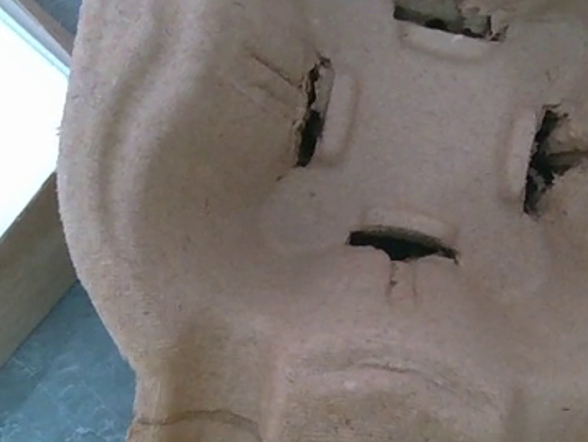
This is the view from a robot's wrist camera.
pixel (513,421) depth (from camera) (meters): 0.095
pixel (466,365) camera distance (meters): 0.094
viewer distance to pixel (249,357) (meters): 0.101
